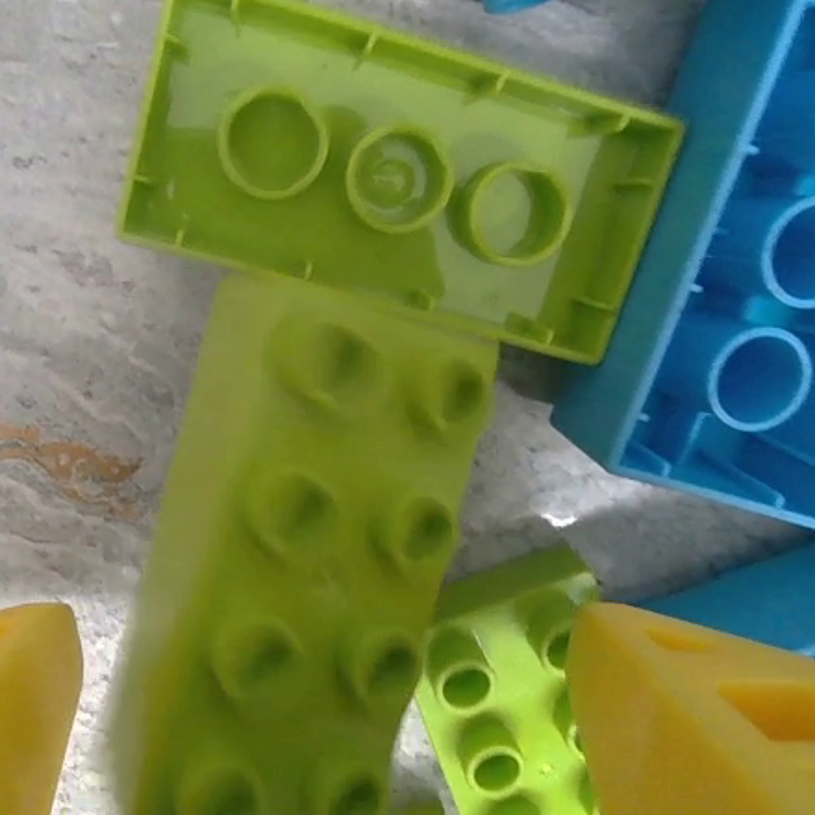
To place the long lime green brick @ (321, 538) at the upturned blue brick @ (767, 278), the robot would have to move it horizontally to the right in the image.
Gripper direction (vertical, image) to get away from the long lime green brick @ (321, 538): down.
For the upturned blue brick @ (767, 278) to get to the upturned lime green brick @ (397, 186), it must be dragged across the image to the left.
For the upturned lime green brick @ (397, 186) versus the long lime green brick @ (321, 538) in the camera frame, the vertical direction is up.
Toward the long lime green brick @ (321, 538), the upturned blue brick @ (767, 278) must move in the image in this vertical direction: down.
